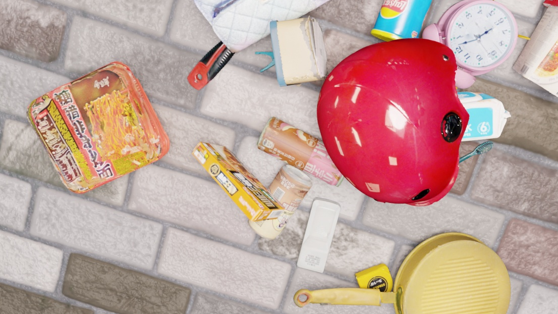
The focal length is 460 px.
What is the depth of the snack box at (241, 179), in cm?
71.5
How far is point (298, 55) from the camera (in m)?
0.62
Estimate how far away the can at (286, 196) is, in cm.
75.8
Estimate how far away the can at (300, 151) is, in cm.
74.1
